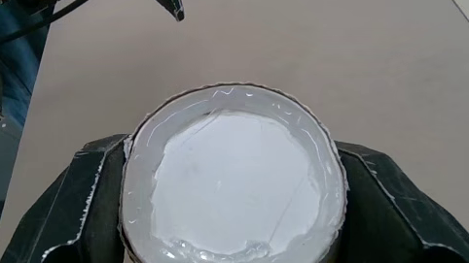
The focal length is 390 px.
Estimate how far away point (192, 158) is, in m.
0.087
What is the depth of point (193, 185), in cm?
8.3
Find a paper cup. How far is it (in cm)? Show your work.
Position in the image: (234, 199)
Endpoints: (123, 191), (345, 191)
Span in pixels = 345 − 123 = 222 px
Real span ≈ 4.7 cm
Depth = focal length × real span / span in pixels = 390 × 4.7 / 222 = 8.3 cm
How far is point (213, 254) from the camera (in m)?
0.074
